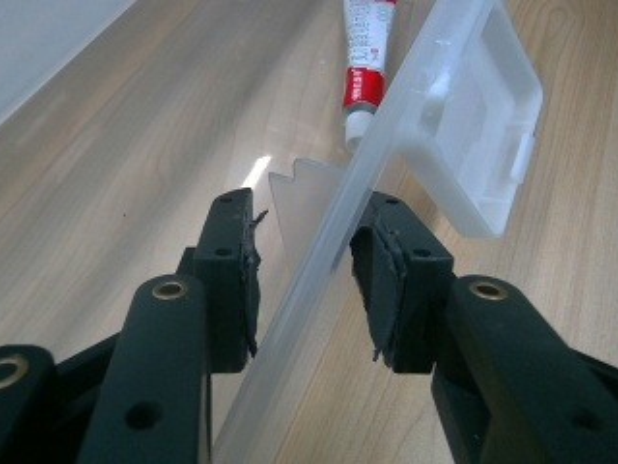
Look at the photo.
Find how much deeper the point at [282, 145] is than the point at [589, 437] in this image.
Around 17.1 cm.

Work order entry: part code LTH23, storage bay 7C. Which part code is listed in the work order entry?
The part code listed is LTH23.

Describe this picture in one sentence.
Two dark gripper fingers are on either side of the wall of a clear plastic container on a wood-grain surface, with a red-and-white tube and a translucent plastic case nearby.

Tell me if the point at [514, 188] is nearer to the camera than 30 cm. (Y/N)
Y.

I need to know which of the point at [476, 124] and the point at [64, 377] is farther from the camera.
The point at [476, 124].

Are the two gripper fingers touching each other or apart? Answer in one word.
Apart

